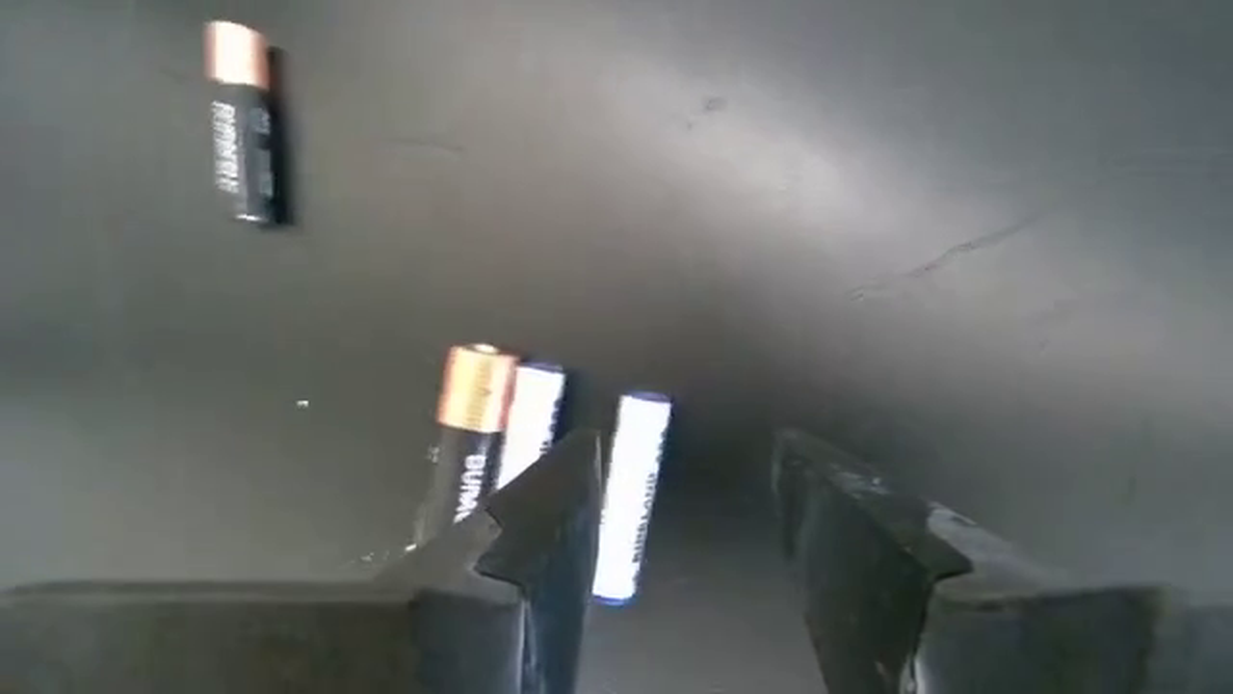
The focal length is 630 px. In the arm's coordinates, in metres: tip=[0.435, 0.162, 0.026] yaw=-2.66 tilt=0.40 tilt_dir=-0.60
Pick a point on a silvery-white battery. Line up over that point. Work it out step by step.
Silvery-white battery: at (644, 411)
Going straight down, the gripper lands at: (688, 440)
Error right in the image ≈ -0.008 m
Error up in the image ≈ 0.006 m
Image right, in the arm's axes = (cos(yaw), sin(yaw)) = (cos(-2.66), sin(-2.66)) = (-0.886, -0.463)
Image up, in the arm's axes = (-sin(yaw), cos(yaw)) = (0.463, -0.886)
Move = error right × image right + error up × image up = -0.008 × (-0.886, -0.463) + 0.006 × (0.463, -0.886) = (0.010, -0.002) m
Target = tip + move = (0.435, 0.162) + (0.010, -0.002) = (0.445, 0.160) m
Length of the move = √(0.010² + (-0.002)²) = 0.010 m
Lined up already (within 0.02 m)? 0.010 < 0.02, so yes
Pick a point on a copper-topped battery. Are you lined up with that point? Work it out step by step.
Copper-topped battery: at (482, 369)
Going straight down, the gripper lands at: (688, 440)
Error right in the image ≈ -0.039 m
Error up in the image ≈ 0.015 m
Image right, in the arm's axes = (cos(yaw), sin(yaw)) = (cos(-2.66), sin(-2.66)) = (-0.886, -0.463)
Image up, in the arm's axes = (-sin(yaw), cos(yaw)) = (0.463, -0.886)
Move = error right × image right + error up × image up = -0.039 × (-0.886, -0.463) + 0.015 × (0.463, -0.886) = (0.041, 0.005) m
Target = tip + move = (0.435, 0.162) + (0.041, 0.005) = (0.476, 0.167) m
Length of the move = √(0.041² + 0.005²) = 0.041 m
Lined up (within 0.02 m)? 0.041 ≥ 0.02, so no
